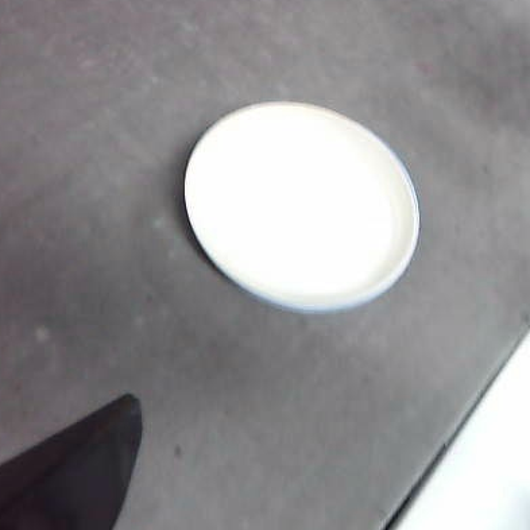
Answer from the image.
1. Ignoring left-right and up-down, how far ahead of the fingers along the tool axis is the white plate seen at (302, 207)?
42.5 centimetres
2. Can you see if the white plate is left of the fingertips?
yes
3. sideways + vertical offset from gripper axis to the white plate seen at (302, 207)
5.0 centimetres left; 7.5 centimetres down
